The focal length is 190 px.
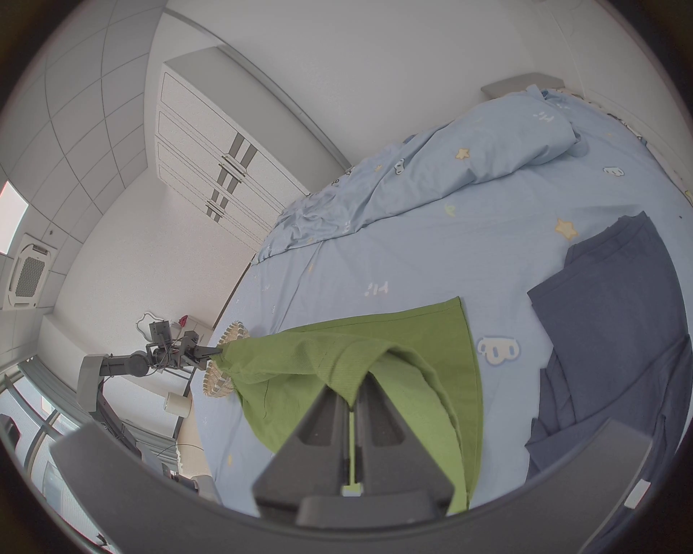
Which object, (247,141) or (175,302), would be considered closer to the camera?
(247,141)

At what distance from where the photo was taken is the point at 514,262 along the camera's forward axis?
20.5 cm

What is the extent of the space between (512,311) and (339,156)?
1645mm

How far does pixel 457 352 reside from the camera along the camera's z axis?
7.82 inches

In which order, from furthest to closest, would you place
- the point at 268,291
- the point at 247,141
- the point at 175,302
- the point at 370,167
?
the point at 175,302 → the point at 247,141 → the point at 268,291 → the point at 370,167

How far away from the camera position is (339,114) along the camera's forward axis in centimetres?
110.1

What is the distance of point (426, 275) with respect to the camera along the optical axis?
30.1 centimetres

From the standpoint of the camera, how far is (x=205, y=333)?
2.641 meters

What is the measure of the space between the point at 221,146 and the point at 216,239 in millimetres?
1615

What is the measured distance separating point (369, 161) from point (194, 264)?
113.23 inches

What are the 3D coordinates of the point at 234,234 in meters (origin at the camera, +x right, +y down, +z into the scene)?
(-1.443, -0.561, 2.185)

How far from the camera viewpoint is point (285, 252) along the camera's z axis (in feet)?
2.959

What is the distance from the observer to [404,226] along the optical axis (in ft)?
1.349

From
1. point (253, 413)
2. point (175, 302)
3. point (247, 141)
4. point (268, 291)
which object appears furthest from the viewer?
point (175, 302)

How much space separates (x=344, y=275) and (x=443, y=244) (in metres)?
0.238

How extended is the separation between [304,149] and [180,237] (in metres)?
2.209

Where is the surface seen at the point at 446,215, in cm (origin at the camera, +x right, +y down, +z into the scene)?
(20.6, -12.7, 34.3)

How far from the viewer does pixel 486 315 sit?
0.663 feet

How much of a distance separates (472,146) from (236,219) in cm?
215.6

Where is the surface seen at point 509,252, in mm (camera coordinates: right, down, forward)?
(240, -37, 217)

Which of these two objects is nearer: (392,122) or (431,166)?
(431,166)

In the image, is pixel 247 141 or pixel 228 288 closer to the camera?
pixel 247 141

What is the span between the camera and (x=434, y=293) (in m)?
0.273
